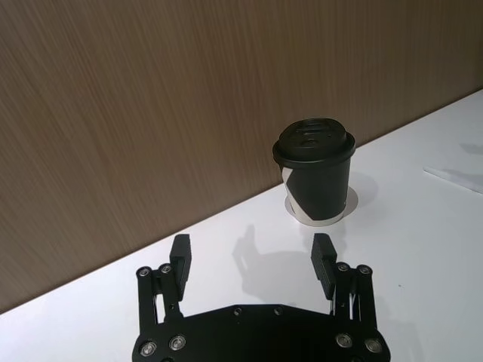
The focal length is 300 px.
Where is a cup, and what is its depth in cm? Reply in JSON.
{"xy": [314, 148], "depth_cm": 29.7}
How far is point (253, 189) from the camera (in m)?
0.443
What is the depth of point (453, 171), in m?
0.393
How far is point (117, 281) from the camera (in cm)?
34.7
